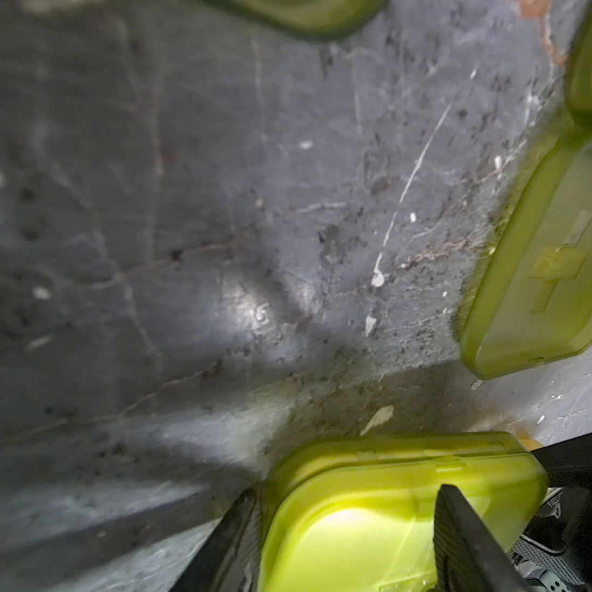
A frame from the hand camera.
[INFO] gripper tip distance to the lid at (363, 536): 7 mm.
